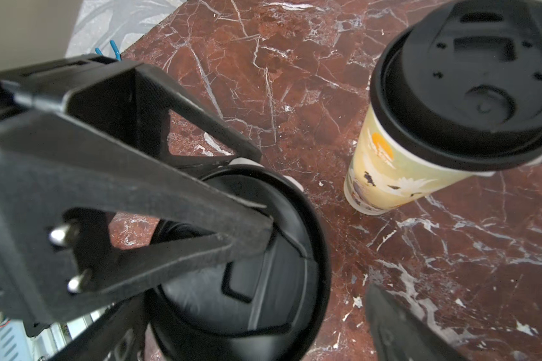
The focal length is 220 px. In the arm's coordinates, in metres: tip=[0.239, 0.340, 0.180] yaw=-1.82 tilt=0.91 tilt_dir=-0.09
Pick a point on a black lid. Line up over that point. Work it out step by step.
Black lid: at (471, 93)
Where the gripper would land: (257, 293)
Gap right in the image: about 0.104 m
Gap up in the image: about 0.081 m
Image right, in the arm's axes = (cos(yaw), sin(yaw)) = (cos(-1.82), sin(-1.82)) = (-0.247, -0.969)
Image up, in the arm's axes = (-sin(yaw), cos(yaw)) = (0.969, -0.247)
Move = gap right * image right + gap up * image up = 0.104 * (-0.247, -0.969) + 0.081 * (0.969, -0.247) = (0.053, -0.121) m
New position = tip + move = (0.239, 0.340) + (0.053, -0.121) = (0.292, 0.219) m
Length of the move = sqrt(0.053^2 + (-0.121)^2) = 0.132 m
Lined up before moving (within 0.02 m)? 0.132 >= 0.02, so no
